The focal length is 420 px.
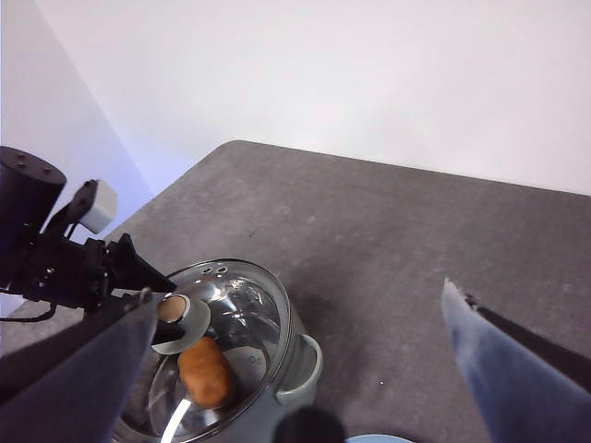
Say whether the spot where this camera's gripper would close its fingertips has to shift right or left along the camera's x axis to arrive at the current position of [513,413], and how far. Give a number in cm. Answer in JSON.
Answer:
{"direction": "right", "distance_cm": 4.9}

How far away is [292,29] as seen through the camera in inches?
30.46

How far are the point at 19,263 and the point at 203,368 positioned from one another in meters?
0.221

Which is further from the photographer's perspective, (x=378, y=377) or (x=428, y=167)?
(x=428, y=167)

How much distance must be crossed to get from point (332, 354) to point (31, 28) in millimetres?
1238

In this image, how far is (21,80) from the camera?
3.918 feet

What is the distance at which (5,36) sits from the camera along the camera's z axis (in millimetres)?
1128

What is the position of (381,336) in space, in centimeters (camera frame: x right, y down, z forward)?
(10.7, 15.8, 56.6)

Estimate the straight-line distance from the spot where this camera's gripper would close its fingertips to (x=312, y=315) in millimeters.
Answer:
500

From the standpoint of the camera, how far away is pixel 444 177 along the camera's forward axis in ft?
2.543

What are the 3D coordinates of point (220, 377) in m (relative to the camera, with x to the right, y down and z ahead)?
(-0.093, 0.179, 0.473)

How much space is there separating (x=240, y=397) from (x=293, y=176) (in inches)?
19.53

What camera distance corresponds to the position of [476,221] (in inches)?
26.52

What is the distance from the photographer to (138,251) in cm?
84.1

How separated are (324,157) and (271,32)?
27.6 centimetres

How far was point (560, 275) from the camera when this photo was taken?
564 mm

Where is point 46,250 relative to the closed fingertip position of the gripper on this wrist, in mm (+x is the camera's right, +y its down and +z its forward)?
(-219, 0, 225)

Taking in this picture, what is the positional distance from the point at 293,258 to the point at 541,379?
0.633 metres

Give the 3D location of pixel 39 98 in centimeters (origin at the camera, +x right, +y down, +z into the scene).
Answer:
(-78.4, -36.3, 124.2)

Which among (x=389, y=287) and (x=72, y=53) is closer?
(x=389, y=287)

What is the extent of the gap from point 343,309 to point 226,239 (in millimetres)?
297

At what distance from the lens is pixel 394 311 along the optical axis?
1.936 feet

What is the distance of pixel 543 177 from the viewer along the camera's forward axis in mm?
682

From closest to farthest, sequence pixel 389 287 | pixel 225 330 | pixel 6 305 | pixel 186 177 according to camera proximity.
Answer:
pixel 225 330 < pixel 389 287 < pixel 186 177 < pixel 6 305

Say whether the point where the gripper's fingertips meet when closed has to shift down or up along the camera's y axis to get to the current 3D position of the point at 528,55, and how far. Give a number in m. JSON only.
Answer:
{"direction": "up", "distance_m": 0.252}

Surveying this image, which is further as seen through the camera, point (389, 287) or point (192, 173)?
point (192, 173)

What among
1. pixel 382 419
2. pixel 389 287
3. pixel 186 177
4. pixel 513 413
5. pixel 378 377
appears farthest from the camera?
pixel 186 177
